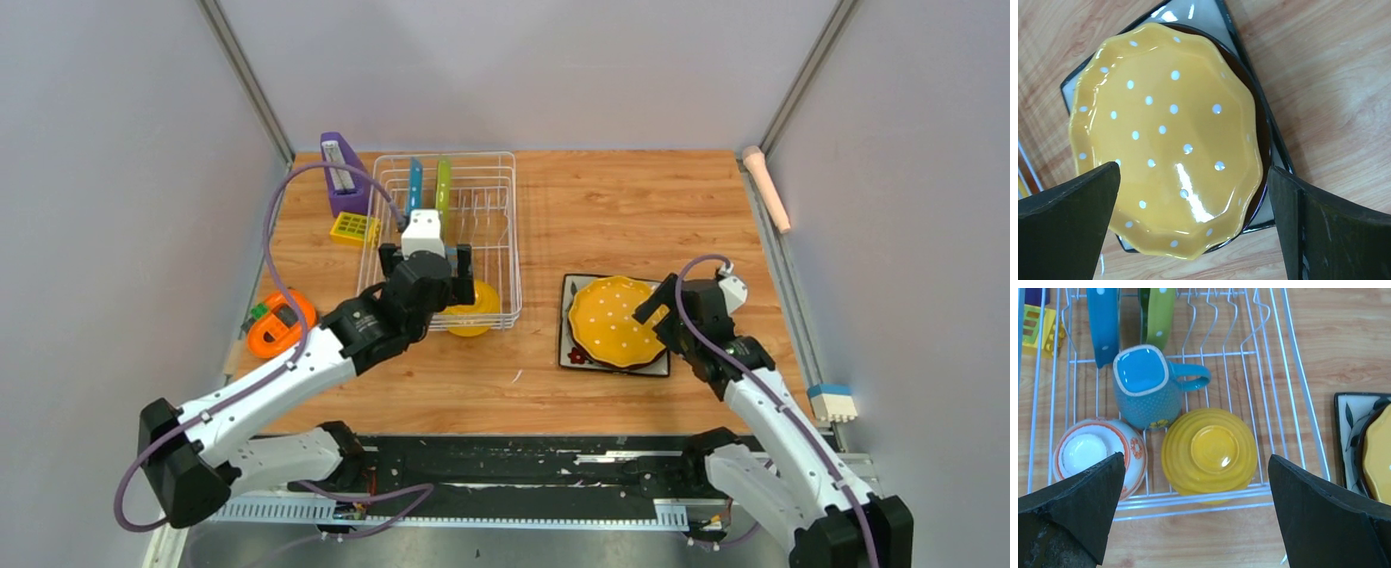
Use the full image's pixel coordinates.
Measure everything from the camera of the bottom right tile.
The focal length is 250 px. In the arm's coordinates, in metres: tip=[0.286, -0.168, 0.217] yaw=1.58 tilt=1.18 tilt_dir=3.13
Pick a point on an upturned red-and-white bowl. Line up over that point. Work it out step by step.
Upturned red-and-white bowl: at (1093, 455)
Where the gripper would land: (1188, 482)
Error right in the image ≈ -0.101 m
Error up in the image ≈ 0.023 m
Image right, in the arm's axes = (cos(yaw), sin(yaw)) = (cos(1.58), sin(1.58)) = (-0.009, 1.000)
Image up, in the arm's axes = (-sin(yaw), cos(yaw)) = (-1.000, -0.009)
Move = error right × image right + error up × image up = -0.101 × (-0.009, 1.000) + 0.023 × (-1.000, -0.009) = (-0.022, -0.101) m
New position = tip + move = (0.286, -0.168) + (-0.022, -0.101) = (0.264, -0.269) m
Distance to move = √((-0.022)² + (-0.101)²) = 0.103 m
Lined up before the move (within 0.02 m)? 0.103 ≥ 0.02, so no
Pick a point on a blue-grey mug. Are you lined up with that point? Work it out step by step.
Blue-grey mug: at (1145, 387)
Where the gripper would land: (1188, 482)
Error right in the image ≈ -0.045 m
Error up in the image ≈ 0.079 m
Image right, in the arm's axes = (cos(yaw), sin(yaw)) = (cos(1.58), sin(1.58)) = (-0.009, 1.000)
Image up, in the arm's axes = (-sin(yaw), cos(yaw)) = (-1.000, -0.009)
Move = error right × image right + error up × image up = -0.045 × (-0.009, 1.000) + 0.079 × (-1.000, -0.009) = (-0.079, -0.046) m
New position = tip + move = (0.286, -0.168) + (-0.079, -0.046) = (0.207, -0.214) m
Distance to move = √((-0.079)² + (-0.046)²) = 0.091 m
Lined up (within 0.02 m)? 0.091 ≥ 0.02, so no
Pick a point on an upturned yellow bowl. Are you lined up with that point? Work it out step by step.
Upturned yellow bowl: at (1209, 452)
Where the gripper would land: (1188, 482)
Error right in the image ≈ 0.022 m
Error up in the image ≈ 0.032 m
Image right, in the arm's axes = (cos(yaw), sin(yaw)) = (cos(1.58), sin(1.58)) = (-0.009, 1.000)
Image up, in the arm's axes = (-sin(yaw), cos(yaw)) = (-1.000, -0.009)
Move = error right × image right + error up × image up = 0.022 × (-0.009, 1.000) + 0.032 × (-1.000, -0.009) = (-0.032, 0.022) m
New position = tip + move = (0.286, -0.168) + (-0.032, 0.022) = (0.254, -0.146) m
Distance to move = √((-0.032)² + 0.022²) = 0.039 m
Lined up (within 0.02 m)? 0.039 ≥ 0.02, so no
